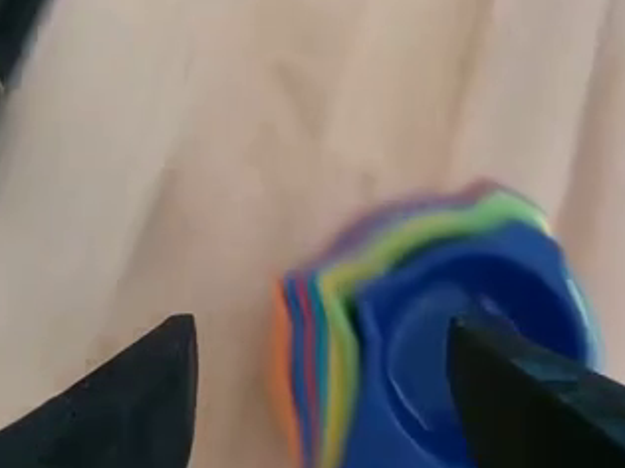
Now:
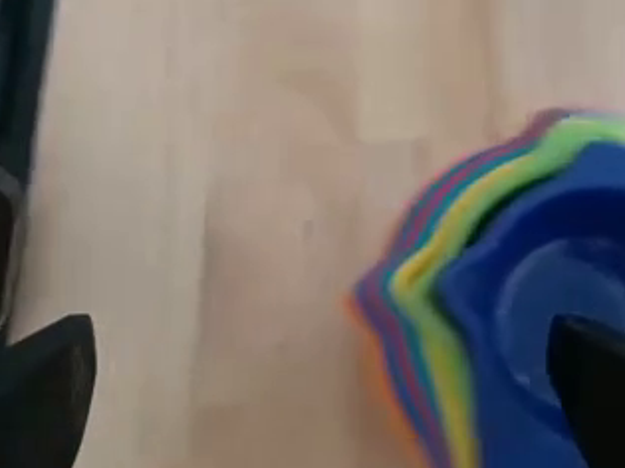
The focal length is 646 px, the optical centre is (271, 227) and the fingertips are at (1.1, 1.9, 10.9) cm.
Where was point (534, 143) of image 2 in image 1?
[470, 204]
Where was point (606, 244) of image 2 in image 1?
[493, 303]
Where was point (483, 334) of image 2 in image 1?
[379, 346]
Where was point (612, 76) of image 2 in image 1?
[548, 166]
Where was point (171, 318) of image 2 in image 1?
[104, 250]
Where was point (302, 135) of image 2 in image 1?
[272, 124]
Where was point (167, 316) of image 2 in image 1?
[101, 247]
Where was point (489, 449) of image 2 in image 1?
[354, 439]
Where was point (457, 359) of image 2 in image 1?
[352, 361]
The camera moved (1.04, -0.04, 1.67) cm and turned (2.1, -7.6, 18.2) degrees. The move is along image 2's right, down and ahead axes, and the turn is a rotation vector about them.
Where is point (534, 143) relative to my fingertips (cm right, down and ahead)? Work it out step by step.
Same point in image 1: (470, 204)
Lens distortion: small, but the parallax is too slight for a reliable depth
Estimated depth ≈ 13.3 cm
Right of the camera = (x - centre x) * depth / focal length = (534 - 271) * 13.3 / 646 = 5.4 cm
Down from the camera = (y - centre y) * depth / focal length = (143 - 227) * 13.3 / 646 = -1.7 cm
Offset = (right, down, depth) - fingertips = (5.4, -1.7, 13.3) - (1.1, 1.9, 10.9) = (4.3, -3.6, 2.4) cm
Between the fingers? no
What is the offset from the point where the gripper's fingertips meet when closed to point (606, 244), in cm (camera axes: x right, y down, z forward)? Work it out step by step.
Same point in image 1: (493, 303)
Lens distortion: small
Corrected for the turn = (493, 303) rotated by (-2.1, 7.6, -18.2) degrees = (611, 240)
Parallax in x = 611 - 606 = 5 px, too small to triangulate
Estimated depth ≈ 12.8 cm
Right of the camera = (x - centre x) * depth / focal length = (606 - 271) * 12.8 / 646 = 6.6 cm
Down from the camera = (y - centre y) * depth / focal length = (244 - 227) * 12.8 / 646 = 0.3 cm
Offset = (right, down, depth) - fingertips = (6.6, 0.3, 12.8) - (1.1, 1.9, 10.9) = (5.5, -1.6, 1.9) cm
Between the fingers? no
